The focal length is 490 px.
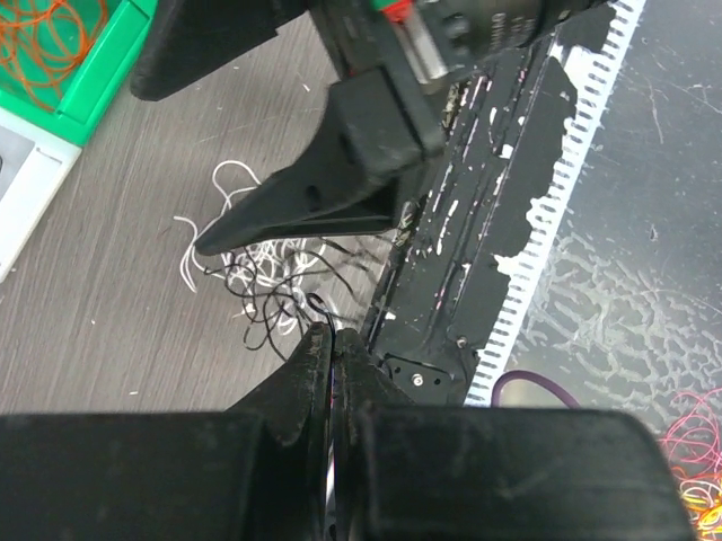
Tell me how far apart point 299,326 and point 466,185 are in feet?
0.632

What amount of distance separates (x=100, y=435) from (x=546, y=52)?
481 mm

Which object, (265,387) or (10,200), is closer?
(265,387)

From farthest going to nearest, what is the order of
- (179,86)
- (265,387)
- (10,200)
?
(10,200) > (179,86) > (265,387)

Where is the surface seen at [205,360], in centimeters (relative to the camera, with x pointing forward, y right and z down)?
(41.5, -13.5, 7.8)

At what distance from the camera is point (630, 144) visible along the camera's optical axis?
1.499 ft

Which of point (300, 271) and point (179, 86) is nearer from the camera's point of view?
point (179, 86)

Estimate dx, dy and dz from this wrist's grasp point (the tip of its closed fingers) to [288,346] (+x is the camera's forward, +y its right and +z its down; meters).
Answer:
(0.279, -0.055, 0.048)

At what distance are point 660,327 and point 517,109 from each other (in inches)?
10.21

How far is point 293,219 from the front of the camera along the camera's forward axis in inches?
5.94

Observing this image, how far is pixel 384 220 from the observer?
0.190 metres

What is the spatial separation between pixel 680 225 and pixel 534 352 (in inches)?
7.35

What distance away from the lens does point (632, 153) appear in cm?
45.9

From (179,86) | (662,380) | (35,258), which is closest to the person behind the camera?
(179,86)

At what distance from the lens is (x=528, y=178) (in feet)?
1.454

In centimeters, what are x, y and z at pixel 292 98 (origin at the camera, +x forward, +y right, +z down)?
(39.8, -5.6, -14.1)

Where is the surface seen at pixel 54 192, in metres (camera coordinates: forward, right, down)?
(0.348, -0.227, -0.058)

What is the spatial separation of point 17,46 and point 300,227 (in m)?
0.319

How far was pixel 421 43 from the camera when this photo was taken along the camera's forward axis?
107 mm

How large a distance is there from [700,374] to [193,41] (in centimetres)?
55.8

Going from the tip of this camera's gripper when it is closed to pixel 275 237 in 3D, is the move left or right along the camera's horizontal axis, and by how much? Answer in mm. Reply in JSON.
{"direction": "left", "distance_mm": 23}

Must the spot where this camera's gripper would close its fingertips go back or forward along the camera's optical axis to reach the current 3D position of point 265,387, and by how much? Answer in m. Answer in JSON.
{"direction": "back", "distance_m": 0.055}

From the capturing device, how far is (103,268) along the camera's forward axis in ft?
1.274

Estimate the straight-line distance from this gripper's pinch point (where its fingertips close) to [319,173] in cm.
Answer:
4.8

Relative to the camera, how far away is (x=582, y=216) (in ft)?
1.505

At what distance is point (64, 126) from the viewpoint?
32.9 centimetres

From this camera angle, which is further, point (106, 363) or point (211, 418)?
point (106, 363)
